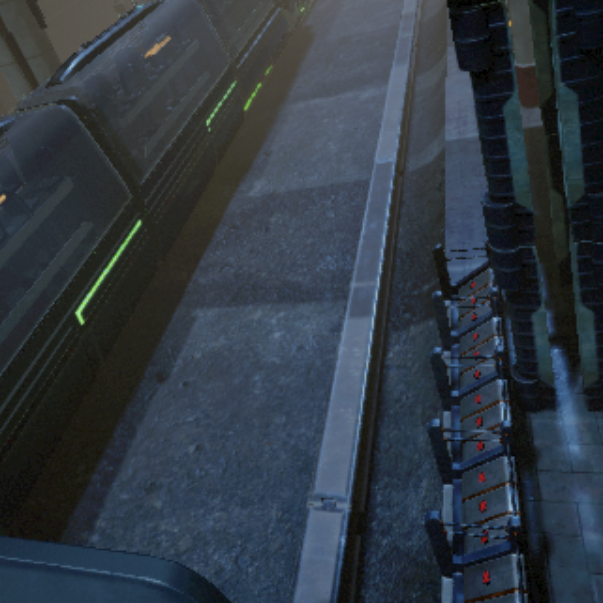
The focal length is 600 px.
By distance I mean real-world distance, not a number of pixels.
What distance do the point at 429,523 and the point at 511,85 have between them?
4.86m

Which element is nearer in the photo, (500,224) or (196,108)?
(500,224)

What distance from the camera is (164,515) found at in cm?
1121

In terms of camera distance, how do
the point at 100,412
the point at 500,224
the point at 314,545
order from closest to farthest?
the point at 500,224, the point at 314,545, the point at 100,412

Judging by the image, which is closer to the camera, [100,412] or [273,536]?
[273,536]

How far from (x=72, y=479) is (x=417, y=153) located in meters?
12.4

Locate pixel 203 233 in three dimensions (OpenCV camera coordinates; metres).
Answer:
(-2.99, -2.11, 17.90)

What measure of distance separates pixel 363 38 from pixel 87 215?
59.8 feet

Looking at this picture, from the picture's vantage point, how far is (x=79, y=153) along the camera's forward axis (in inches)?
514

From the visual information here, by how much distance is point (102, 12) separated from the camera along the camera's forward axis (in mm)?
41009

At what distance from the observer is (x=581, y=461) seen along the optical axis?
880 centimetres

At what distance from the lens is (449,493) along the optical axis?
351 inches

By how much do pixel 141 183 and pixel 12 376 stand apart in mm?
5799

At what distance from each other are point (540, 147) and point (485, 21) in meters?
9.55

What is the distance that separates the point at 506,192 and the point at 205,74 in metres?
13.9

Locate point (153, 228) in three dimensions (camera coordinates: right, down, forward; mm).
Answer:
(-3788, -1901, 14862)

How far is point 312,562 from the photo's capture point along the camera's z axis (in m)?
9.14

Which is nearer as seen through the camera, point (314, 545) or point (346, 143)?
point (314, 545)

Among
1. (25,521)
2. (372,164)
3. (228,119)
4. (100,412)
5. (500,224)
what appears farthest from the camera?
(228,119)

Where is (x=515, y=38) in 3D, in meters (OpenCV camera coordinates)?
(5.34, -6.63, 14.70)

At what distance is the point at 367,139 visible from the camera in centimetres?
1938

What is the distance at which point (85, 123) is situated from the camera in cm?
1299

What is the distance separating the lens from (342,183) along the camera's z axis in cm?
1781
